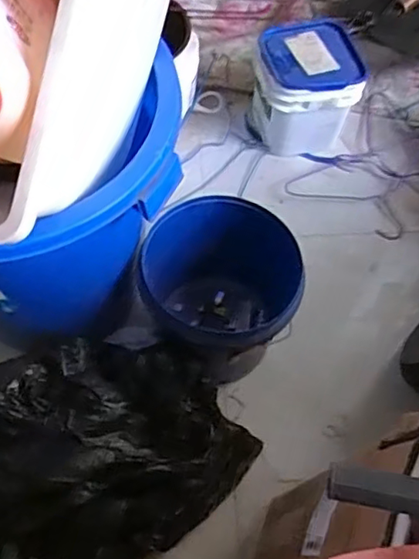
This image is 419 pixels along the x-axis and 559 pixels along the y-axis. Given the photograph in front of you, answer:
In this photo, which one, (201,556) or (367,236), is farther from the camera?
(367,236)

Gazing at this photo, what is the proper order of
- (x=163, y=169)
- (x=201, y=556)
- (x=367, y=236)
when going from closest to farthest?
(x=163, y=169)
(x=201, y=556)
(x=367, y=236)

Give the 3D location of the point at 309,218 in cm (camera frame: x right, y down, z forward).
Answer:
(23.1, -14.1, 136.5)

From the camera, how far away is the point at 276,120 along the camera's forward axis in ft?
4.416

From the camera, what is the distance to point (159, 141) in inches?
29.78

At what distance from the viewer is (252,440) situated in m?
1.067

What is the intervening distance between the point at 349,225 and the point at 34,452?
2.860ft

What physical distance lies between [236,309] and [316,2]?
36.10 inches

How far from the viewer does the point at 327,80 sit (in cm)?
128.1

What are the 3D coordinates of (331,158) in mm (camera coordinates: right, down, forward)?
(293, -290, 1428)

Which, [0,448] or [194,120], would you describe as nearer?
[0,448]

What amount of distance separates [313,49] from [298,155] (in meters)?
0.238

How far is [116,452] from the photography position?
80.0cm

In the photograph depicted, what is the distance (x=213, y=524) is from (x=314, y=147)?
87.7 centimetres

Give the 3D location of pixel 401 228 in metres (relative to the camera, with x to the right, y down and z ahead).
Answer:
(0.428, -0.113, 1.322)

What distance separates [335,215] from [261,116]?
0.923ft

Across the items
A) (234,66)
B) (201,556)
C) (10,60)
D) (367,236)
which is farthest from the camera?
(234,66)

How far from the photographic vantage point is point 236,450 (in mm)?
1046

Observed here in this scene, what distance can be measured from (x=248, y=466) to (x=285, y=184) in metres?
0.649

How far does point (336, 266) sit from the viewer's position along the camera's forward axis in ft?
4.480

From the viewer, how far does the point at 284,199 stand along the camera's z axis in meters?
1.375

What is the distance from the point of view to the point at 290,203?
4.508 ft
